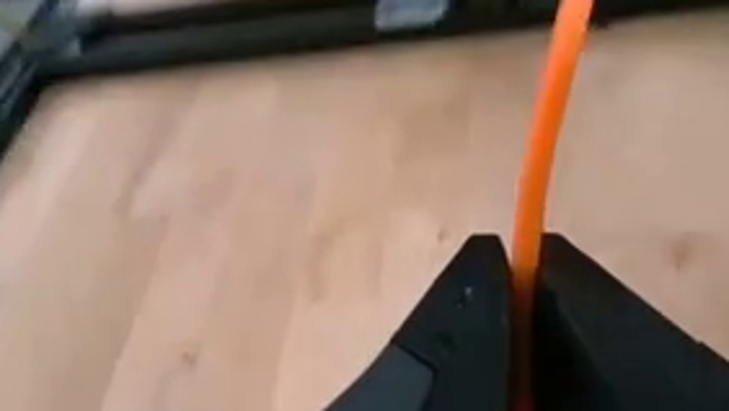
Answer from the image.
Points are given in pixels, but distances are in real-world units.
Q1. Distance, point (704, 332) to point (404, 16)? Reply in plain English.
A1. Around 32.0 cm, point to point.

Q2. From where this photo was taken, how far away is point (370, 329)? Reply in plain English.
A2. About 44.7 cm.

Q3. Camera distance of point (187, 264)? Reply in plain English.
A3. 51.4 cm.

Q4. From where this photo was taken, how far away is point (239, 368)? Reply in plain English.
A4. 45.1 cm from the camera.

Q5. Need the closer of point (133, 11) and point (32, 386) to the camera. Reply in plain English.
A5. The closer one is point (32, 386).

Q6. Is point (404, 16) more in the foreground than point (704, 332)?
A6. No.

